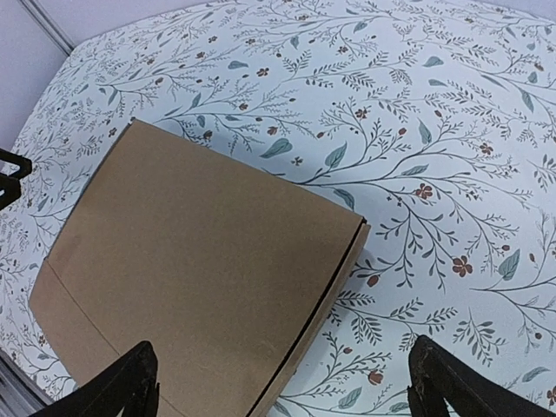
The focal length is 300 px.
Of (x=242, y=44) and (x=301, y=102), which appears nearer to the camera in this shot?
(x=301, y=102)

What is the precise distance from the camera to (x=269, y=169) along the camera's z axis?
29.2cm

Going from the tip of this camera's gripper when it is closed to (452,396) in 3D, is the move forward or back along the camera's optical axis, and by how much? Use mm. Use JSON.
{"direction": "back", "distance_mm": 25}

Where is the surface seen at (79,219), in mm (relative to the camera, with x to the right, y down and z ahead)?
(-199, 12, 249)

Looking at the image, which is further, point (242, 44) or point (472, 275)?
point (242, 44)

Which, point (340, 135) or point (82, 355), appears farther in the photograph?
point (340, 135)

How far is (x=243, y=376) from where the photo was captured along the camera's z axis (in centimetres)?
16.5

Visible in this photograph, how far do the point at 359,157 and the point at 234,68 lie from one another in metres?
0.218

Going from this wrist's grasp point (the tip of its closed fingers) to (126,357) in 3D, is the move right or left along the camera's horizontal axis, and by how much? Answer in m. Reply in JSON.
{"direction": "left", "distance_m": 0.050}

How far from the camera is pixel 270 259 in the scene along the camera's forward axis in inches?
7.56

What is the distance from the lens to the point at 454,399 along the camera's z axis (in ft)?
0.218

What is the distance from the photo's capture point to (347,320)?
0.222 meters

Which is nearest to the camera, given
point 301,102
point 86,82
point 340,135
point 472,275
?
point 472,275

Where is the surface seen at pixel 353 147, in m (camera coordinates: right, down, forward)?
(0.072, -0.059, 0.281)

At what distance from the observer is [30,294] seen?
232mm

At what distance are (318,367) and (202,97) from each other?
1.095 ft

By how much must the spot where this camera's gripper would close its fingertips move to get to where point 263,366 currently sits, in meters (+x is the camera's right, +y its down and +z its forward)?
(-0.011, 0.046, 0.072)

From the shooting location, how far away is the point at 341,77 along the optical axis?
0.321 m

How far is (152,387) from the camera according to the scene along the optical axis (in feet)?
0.270

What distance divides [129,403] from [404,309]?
0.207 metres

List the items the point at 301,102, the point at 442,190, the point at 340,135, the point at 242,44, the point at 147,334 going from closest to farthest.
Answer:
1. the point at 147,334
2. the point at 442,190
3. the point at 340,135
4. the point at 301,102
5. the point at 242,44

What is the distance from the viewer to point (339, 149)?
284 millimetres

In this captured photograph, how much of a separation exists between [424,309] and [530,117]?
0.257 meters

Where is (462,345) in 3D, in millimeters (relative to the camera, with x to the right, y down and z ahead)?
(148, 112, 190)

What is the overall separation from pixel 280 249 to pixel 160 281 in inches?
3.67

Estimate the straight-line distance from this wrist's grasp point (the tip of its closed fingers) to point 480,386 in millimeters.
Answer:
65

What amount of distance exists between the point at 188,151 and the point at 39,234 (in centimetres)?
31.7
